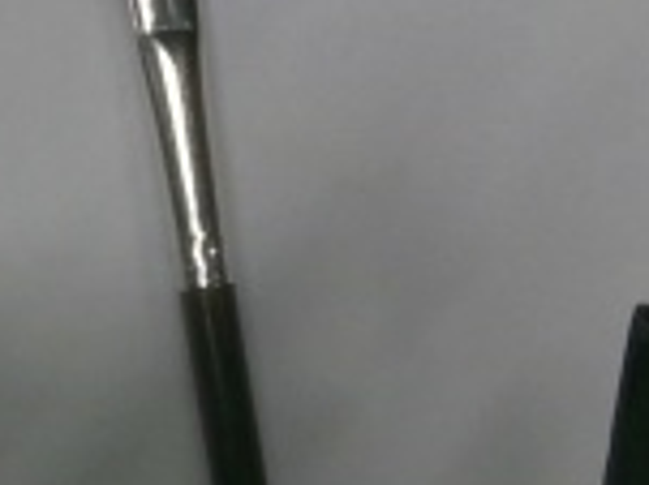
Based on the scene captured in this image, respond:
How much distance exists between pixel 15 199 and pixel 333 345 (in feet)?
0.158

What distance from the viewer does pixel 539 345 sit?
140 millimetres

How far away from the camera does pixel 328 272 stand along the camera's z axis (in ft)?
0.433

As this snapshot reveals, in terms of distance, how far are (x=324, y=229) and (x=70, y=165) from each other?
0.036 m

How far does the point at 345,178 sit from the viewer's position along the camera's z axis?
13.3cm

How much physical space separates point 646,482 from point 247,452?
0.168 ft

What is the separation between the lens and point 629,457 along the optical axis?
9.8 centimetres

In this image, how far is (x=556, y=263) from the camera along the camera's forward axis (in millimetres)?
141

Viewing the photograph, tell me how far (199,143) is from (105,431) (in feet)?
0.136

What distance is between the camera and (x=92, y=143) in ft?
0.406

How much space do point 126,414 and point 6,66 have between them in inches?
1.96

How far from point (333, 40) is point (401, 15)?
0.011 m

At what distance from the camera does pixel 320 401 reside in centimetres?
13.1

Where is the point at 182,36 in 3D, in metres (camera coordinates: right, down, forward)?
(-0.020, -0.028, 0.127)

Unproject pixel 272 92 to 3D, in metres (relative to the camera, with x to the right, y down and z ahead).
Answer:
(-0.008, -0.021, 0.131)

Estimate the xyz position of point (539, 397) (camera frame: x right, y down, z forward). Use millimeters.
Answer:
(30, 22, 140)

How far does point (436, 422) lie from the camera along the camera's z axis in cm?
13.6

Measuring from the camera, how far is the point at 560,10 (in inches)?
5.62
